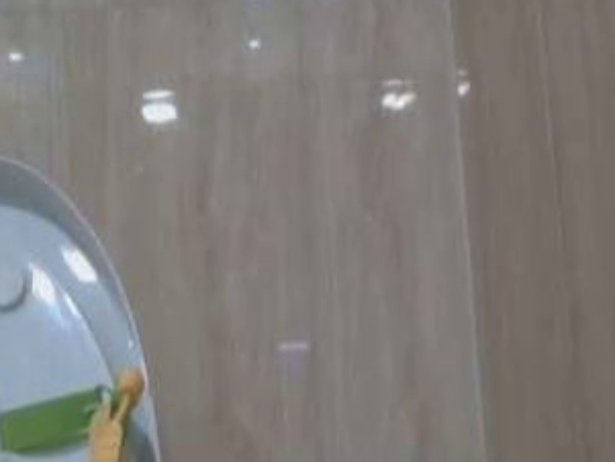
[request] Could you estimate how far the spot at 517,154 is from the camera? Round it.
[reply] 0.61 m
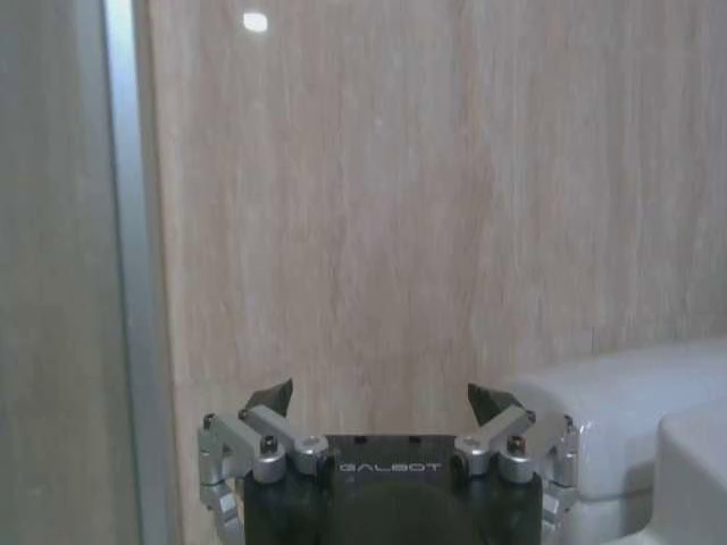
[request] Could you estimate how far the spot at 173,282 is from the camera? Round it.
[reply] 0.41 m
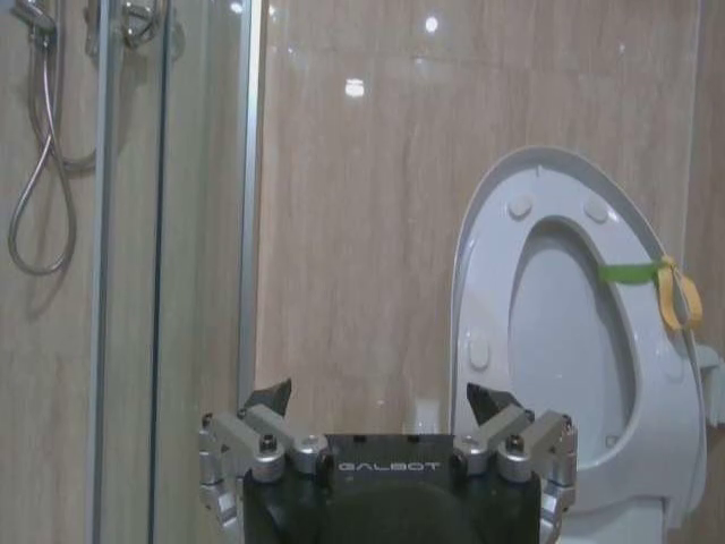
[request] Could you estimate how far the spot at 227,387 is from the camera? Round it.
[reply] 0.87 m
